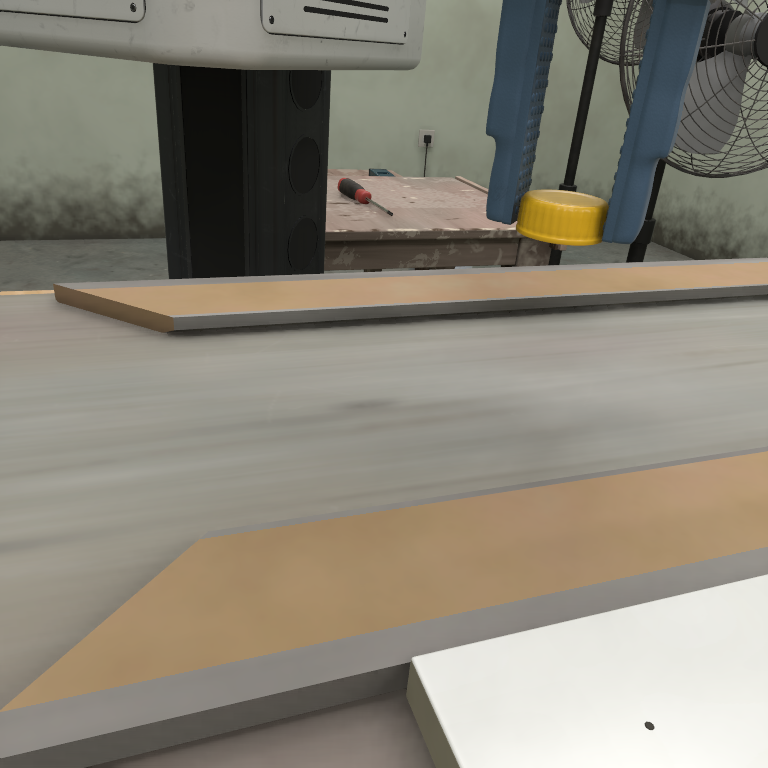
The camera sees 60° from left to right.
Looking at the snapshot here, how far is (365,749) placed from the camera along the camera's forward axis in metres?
0.13

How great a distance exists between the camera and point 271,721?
0.13 m

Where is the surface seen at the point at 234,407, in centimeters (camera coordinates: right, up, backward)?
(-5.4, -0.9, -24.3)

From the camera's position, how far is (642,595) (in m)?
0.16

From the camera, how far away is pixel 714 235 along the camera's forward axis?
11.434 ft

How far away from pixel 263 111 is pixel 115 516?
0.58 m

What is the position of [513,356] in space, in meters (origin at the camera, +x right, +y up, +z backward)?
(0.059, 0.012, -0.303)

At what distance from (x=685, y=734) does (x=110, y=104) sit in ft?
10.85

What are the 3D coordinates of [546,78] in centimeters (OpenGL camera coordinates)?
(5.7, 10.7, -23.3)

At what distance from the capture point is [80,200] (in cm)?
303.9

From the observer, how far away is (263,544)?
0.17m

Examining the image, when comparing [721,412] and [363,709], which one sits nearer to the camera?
[363,709]

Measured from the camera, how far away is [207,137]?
0.71m

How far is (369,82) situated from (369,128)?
0.684 feet

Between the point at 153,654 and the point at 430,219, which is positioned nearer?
the point at 153,654

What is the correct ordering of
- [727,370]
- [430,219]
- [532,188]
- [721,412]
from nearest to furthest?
[721,412] < [727,370] < [430,219] < [532,188]

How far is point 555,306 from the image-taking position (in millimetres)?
357

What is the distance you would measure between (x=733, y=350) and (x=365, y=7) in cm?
36.4

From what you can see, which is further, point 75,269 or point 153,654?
point 75,269

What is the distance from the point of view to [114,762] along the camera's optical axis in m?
0.12

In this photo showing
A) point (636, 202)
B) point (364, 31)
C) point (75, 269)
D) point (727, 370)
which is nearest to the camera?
point (636, 202)

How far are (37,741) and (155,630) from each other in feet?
0.09

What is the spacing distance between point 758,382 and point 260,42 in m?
0.34
